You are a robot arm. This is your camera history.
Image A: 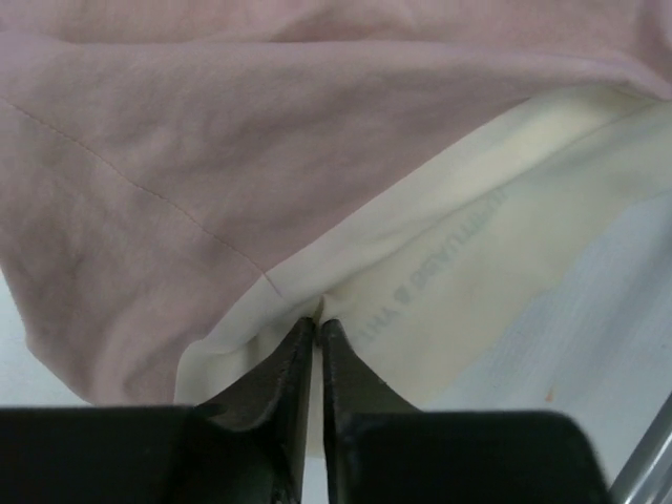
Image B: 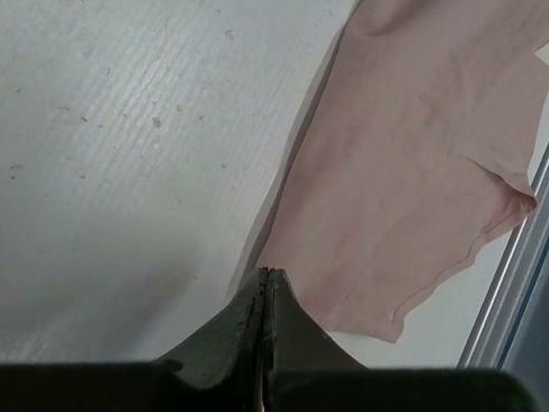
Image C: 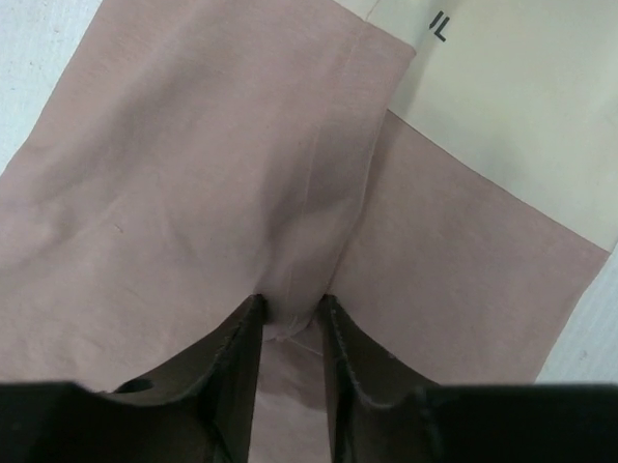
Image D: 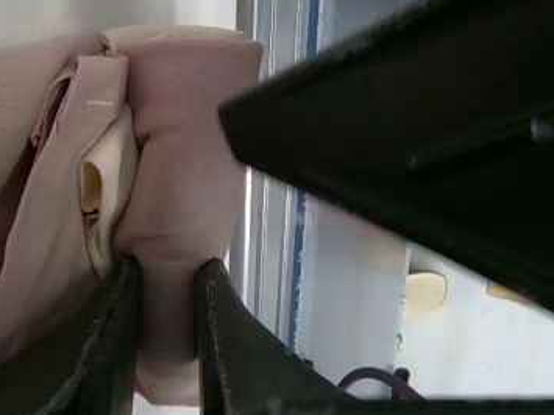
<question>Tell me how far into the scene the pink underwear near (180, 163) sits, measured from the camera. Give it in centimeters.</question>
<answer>12.8</answer>
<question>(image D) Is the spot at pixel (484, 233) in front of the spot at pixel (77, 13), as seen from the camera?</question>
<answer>yep</answer>
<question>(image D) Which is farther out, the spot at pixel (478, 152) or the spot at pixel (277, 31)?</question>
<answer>spot at pixel (277, 31)</answer>
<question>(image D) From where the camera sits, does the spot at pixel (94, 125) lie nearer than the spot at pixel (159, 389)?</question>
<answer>yep</answer>
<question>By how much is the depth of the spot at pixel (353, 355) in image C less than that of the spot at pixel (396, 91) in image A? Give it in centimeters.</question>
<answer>2.7</answer>
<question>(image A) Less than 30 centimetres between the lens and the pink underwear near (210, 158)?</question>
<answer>yep</answer>
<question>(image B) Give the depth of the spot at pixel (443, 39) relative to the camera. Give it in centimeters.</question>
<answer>21.8</answer>
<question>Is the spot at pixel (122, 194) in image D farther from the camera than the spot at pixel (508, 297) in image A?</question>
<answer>nope</answer>
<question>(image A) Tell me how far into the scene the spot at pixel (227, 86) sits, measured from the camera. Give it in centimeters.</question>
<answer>11.0</answer>
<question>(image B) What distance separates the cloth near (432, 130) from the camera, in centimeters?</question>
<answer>23.7</answer>
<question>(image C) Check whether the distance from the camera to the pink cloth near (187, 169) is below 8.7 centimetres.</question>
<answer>nope</answer>
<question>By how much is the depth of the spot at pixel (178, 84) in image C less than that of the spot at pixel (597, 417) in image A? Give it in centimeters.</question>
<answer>3.5</answer>
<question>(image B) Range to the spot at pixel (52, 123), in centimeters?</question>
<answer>12.9</answer>
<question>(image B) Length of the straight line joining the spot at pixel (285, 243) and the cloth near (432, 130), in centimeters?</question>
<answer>11.1</answer>
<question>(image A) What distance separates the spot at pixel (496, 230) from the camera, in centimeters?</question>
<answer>15.1</answer>
